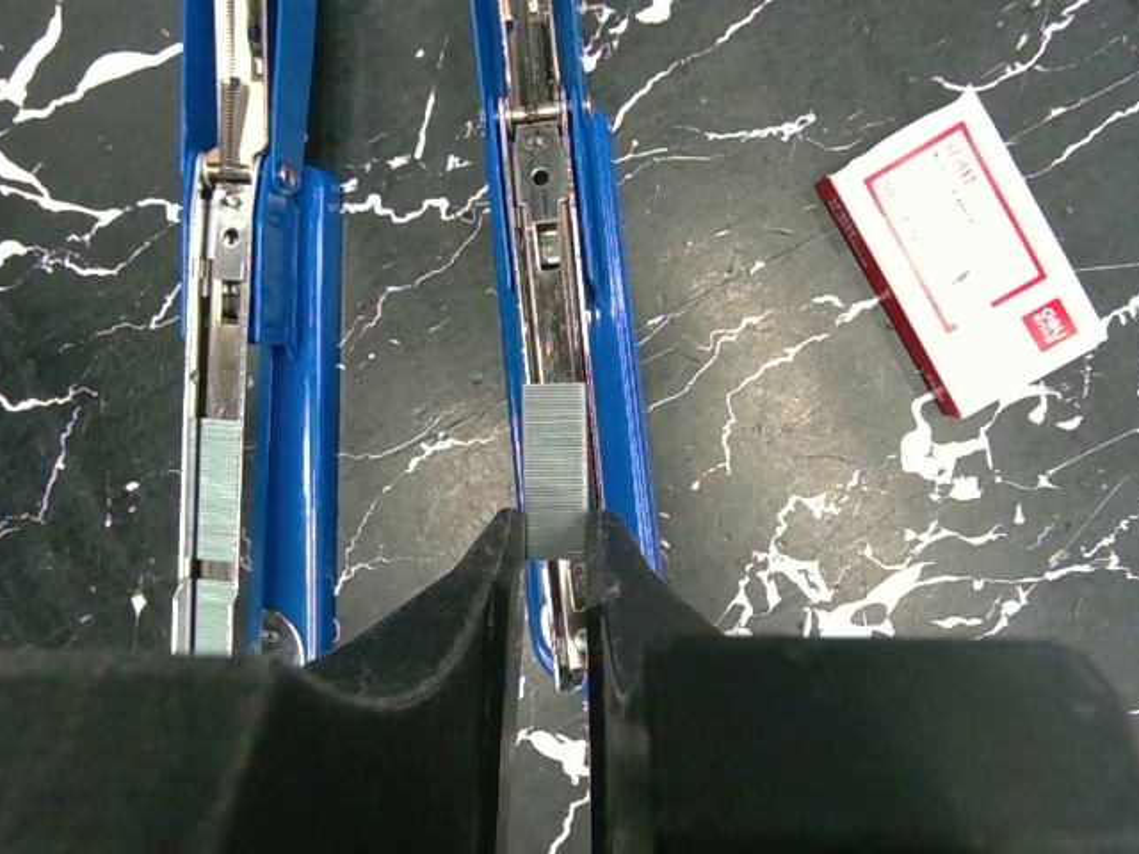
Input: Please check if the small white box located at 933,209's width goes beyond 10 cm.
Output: Nope.
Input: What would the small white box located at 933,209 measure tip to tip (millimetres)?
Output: 67 mm.
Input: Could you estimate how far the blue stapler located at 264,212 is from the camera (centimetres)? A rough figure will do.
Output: 18 cm.
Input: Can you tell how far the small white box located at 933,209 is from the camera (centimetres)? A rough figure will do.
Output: 18 cm.
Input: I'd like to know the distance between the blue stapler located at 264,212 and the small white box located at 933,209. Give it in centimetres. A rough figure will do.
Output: 16 cm.
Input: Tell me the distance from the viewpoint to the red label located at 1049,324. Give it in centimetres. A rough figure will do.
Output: 18 cm.
